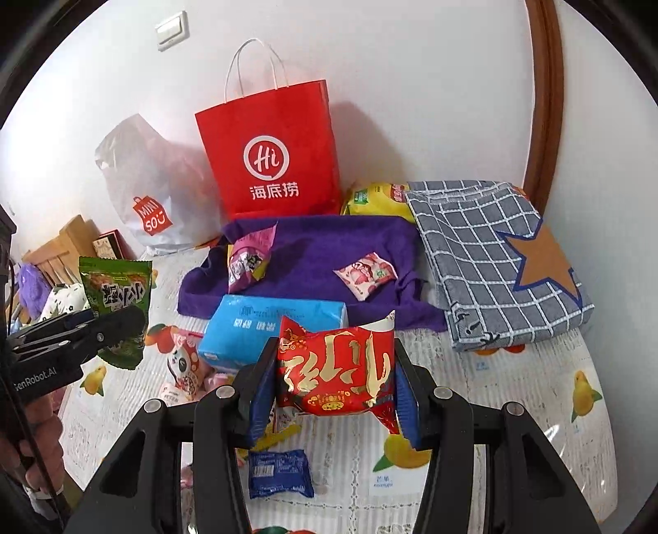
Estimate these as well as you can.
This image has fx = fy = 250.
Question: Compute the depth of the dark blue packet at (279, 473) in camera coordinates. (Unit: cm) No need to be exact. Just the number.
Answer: 17

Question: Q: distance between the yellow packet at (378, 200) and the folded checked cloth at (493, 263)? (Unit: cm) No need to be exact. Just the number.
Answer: 24

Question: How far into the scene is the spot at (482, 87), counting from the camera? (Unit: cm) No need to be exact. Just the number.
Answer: 34

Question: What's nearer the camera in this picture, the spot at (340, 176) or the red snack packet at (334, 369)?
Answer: red snack packet at (334, 369)

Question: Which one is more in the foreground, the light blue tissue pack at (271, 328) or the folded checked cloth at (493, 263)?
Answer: light blue tissue pack

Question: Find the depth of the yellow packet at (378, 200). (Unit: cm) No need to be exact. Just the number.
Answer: 45

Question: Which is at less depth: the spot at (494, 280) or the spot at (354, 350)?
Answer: spot at (354, 350)

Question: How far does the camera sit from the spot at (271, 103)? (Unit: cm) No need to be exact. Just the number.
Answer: 31

